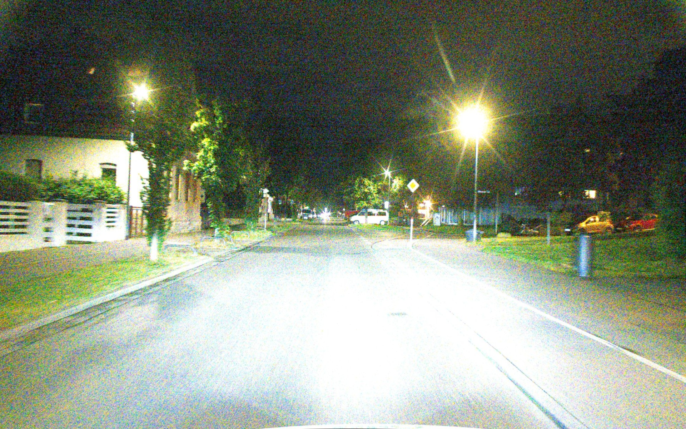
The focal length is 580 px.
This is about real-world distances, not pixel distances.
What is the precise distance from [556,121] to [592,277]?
116 feet

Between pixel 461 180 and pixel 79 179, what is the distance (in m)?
31.9

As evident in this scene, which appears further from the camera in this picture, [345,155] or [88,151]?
[345,155]

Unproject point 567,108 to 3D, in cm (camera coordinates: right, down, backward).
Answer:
(1869, -828, -4916)

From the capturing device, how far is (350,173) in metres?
69.9

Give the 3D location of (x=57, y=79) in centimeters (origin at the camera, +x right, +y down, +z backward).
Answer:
(-1534, -658, -3041)

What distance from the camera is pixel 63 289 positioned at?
406 inches

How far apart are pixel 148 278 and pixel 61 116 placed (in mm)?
19858

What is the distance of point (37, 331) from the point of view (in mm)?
7261

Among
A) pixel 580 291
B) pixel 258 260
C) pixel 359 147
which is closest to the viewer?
pixel 580 291

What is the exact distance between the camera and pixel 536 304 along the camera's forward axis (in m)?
10.0

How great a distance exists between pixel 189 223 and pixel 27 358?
29362mm

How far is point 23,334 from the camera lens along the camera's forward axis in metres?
7.01

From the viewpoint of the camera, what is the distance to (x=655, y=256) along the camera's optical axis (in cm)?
1968

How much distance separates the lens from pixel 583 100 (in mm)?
50588

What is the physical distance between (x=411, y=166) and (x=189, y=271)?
49.0 meters

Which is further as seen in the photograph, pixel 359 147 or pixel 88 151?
pixel 359 147

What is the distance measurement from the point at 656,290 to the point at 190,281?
33.0 feet

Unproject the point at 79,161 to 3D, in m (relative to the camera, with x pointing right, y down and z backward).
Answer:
(-13.48, -2.35, -28.92)

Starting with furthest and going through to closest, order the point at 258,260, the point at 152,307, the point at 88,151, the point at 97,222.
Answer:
1. the point at 88,151
2. the point at 97,222
3. the point at 258,260
4. the point at 152,307

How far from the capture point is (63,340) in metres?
6.83

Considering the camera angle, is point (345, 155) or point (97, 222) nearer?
point (97, 222)

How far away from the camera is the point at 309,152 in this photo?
4786 centimetres
